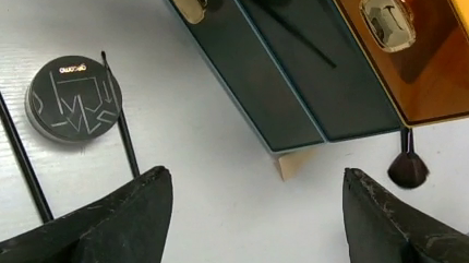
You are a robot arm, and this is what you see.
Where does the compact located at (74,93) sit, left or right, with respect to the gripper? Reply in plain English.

Going by the photo, left.

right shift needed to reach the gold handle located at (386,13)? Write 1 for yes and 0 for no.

1

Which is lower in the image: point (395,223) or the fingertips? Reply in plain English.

Point (395,223) is lower in the image.

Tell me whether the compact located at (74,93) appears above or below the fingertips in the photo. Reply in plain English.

In the photo, the compact located at (74,93) is above the fingertips.

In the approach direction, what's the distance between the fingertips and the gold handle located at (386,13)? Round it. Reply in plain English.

About 13cm.

